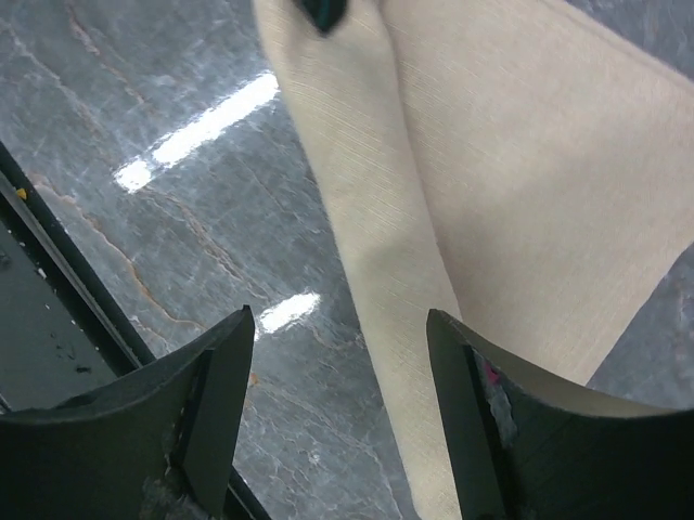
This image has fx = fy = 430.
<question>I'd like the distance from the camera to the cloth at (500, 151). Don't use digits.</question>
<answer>Twenty centimetres</answer>
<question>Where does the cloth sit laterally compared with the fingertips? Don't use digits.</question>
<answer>Right eight centimetres</answer>
